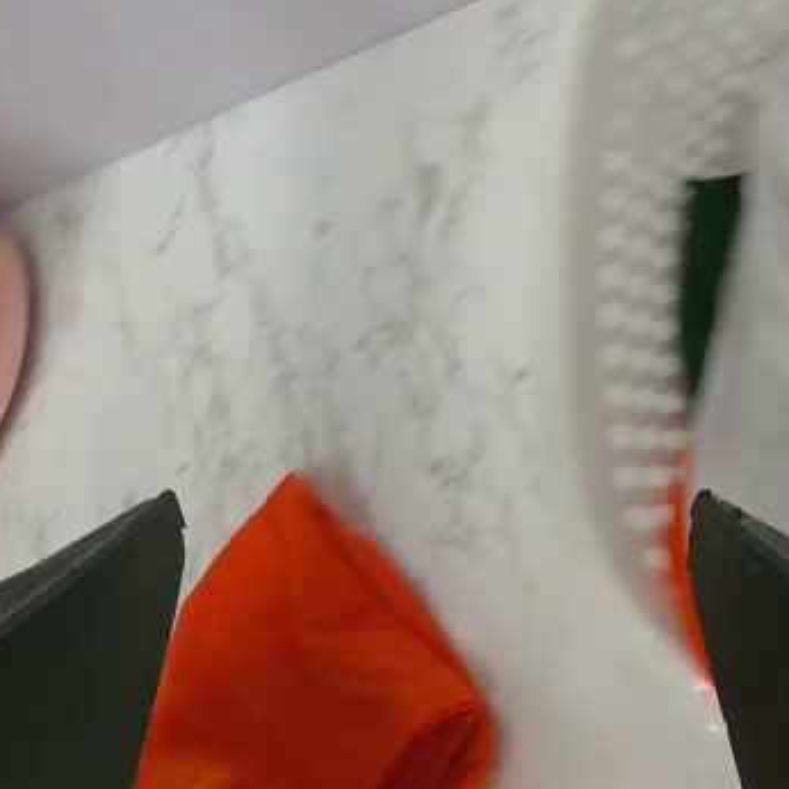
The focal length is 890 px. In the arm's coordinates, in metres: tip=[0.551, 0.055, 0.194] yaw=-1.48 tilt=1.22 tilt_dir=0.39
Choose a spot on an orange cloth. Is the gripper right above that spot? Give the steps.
Orange cloth: pixel (320, 758)
Where the gripper would land: (679, 553)
Error right in the picture ≈ -0.182 m
Error up in the picture ≈ -0.068 m
Picture right, in the arm's axes = (cos(yaw), sin(yaw)) = (cos(-1.48), sin(-1.48)) = (0.091, -0.996)
Picture up, in the arm's axes = (-sin(yaw), cos(yaw)) = (0.996, 0.091)
Move = error right × picture right + error up × picture up = -0.182 × (0.091, -0.996) + (-0.068) × (0.996, 0.091) = (-0.084, 0.175) m
Goal = tip + move = (0.551, 0.055) + (-0.084, 0.175) = (0.467, 0.230) m
Distance to move = √((-0.084)² + 0.175²) = 0.194 m
Lined up (within 0.02 m)? 0.194 ≥ 0.02, so no
